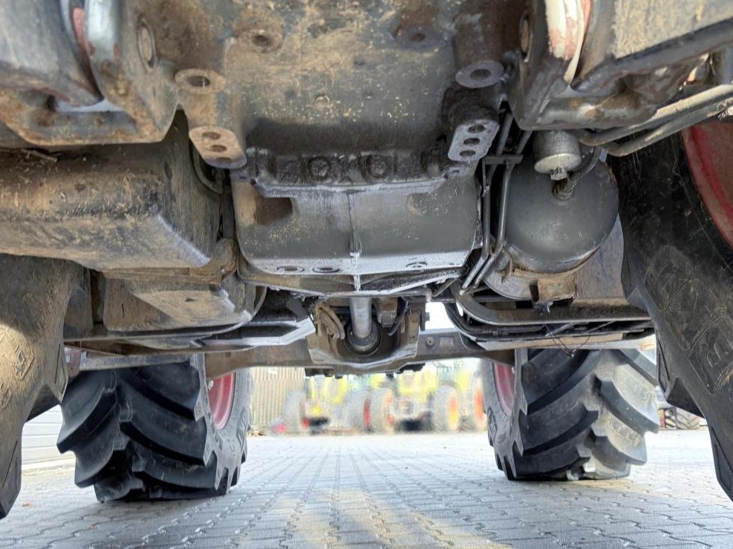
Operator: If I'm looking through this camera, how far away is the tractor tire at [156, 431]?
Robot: 225.8 cm
